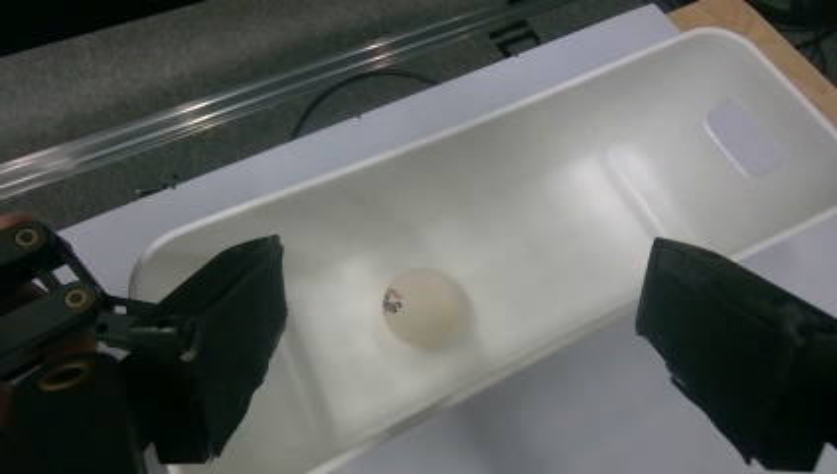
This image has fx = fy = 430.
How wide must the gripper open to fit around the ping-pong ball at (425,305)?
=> 5.1 centimeters
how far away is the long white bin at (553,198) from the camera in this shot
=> 26.9 centimeters
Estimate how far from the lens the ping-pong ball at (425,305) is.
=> 24.4 centimeters
